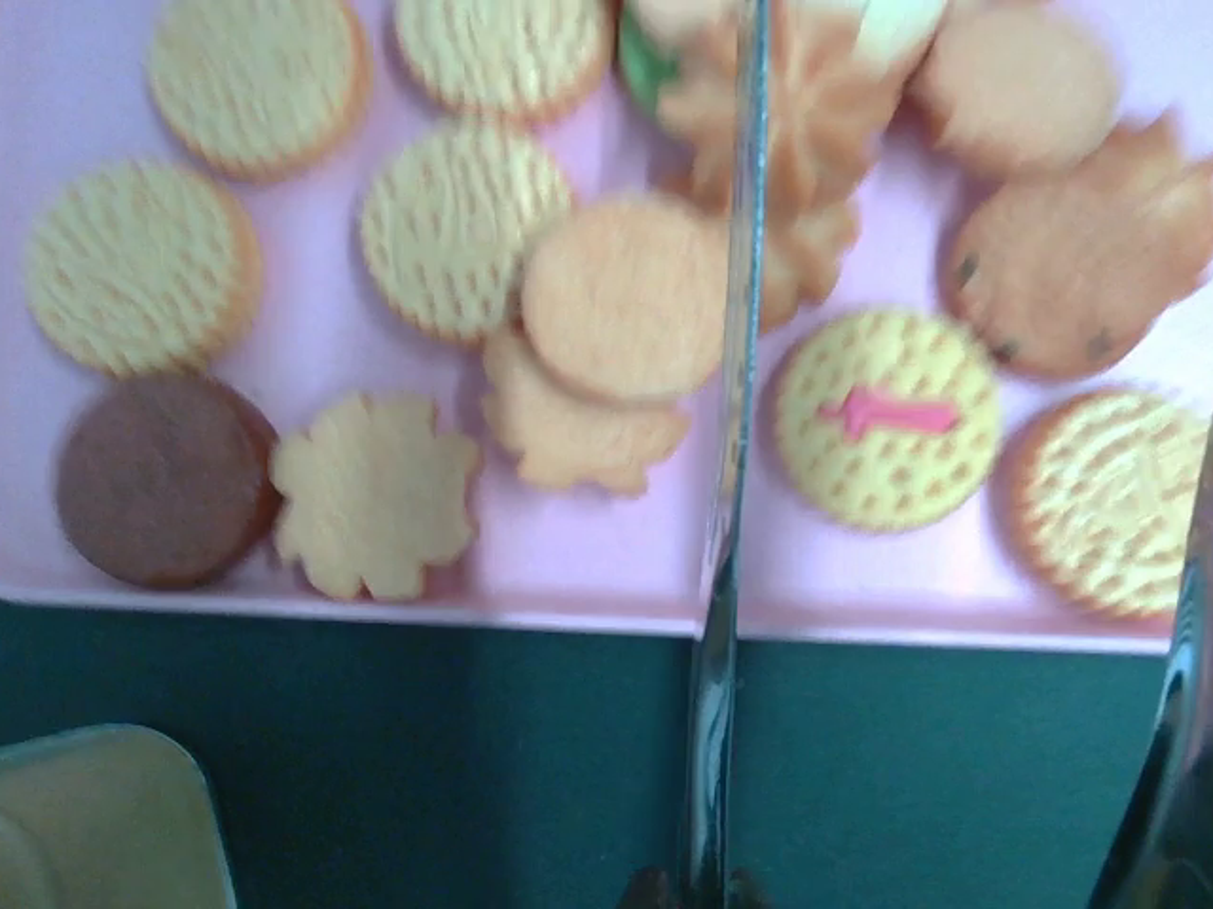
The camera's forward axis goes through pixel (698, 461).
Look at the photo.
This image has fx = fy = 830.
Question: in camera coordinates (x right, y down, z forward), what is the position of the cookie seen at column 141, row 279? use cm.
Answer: (-11.7, -3.8, 17.2)

